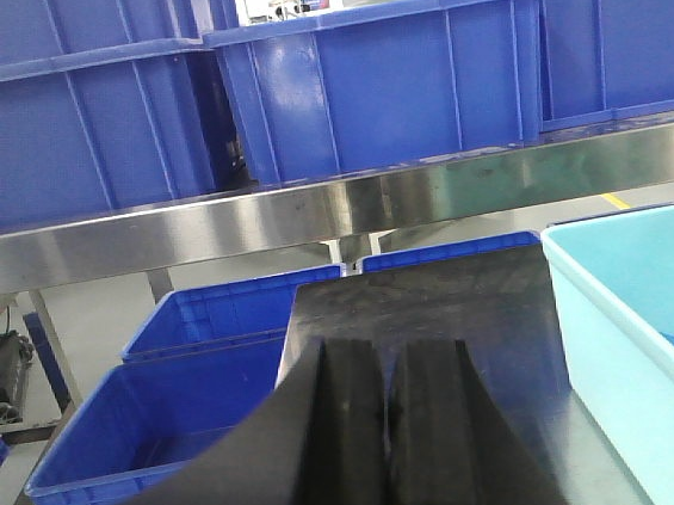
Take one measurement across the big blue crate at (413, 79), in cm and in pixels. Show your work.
Real size: about 32.3 cm
Edges: (233, 111), (539, 58)
Size in pixels = sqrt((539 - 233)^2 + (111 - 58)^2) = 311 px
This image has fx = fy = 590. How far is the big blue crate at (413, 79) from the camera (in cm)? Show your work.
Distance from the camera = focal length * real size / size in pixels = 590 * 32.3 / 311 = 61.3 cm
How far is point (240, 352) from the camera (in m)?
1.06
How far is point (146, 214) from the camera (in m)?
0.57
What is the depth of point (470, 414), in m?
0.09
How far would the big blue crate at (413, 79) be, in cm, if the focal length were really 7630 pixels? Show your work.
Distance from the camera = focal length * real size / size in pixels = 7630 * 32.3 / 311 = 792.4 cm
